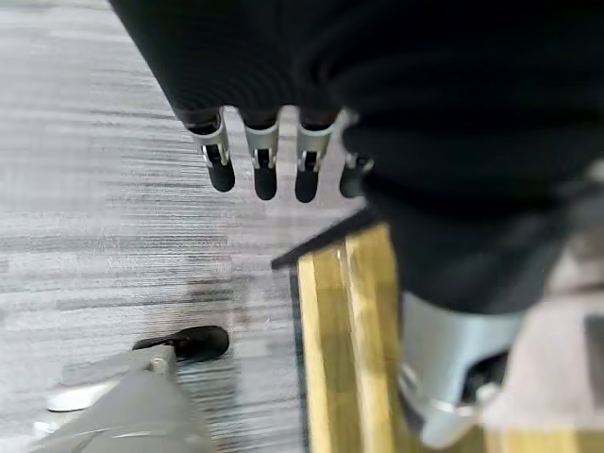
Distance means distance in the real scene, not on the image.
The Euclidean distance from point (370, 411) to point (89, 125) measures 70 centimeters.
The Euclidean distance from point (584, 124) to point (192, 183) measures 65 centimeters.
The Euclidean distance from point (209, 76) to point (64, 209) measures 65 centimeters.
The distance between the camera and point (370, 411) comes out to 36 centimeters.
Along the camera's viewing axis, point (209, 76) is 6 centimeters out.
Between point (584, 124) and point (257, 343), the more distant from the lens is point (257, 343).
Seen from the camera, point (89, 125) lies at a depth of 57 centimeters.
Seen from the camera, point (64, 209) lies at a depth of 54 centimeters.
